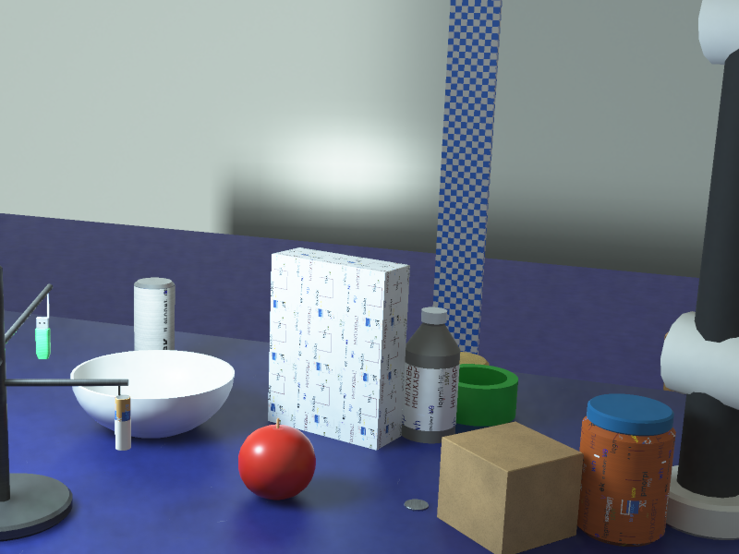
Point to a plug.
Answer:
[42,338]

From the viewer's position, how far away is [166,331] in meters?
1.345

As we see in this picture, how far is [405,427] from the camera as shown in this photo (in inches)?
47.12

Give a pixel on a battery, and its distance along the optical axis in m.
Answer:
(123, 422), 0.936 m

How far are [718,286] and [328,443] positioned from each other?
47.0cm

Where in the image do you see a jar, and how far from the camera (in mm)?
[625, 469], 929 mm

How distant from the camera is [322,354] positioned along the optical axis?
3.850 ft

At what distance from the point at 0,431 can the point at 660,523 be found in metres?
0.619

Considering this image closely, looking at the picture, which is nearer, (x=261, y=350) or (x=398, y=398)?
(x=398, y=398)

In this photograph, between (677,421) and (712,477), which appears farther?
(677,421)

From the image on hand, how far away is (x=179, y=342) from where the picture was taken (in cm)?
155.1

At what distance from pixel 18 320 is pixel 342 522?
0.369m

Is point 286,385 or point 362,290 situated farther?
point 286,385

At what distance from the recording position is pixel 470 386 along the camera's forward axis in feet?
4.086

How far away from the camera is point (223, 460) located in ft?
3.642

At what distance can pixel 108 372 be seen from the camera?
124.6 cm

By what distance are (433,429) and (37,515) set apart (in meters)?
0.456

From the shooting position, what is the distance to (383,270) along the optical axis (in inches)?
44.09

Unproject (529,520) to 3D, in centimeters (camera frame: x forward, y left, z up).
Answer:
(92.7, -14.6, -22.1)

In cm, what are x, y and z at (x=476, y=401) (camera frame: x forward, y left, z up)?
(124.1, -13.0, -15.1)
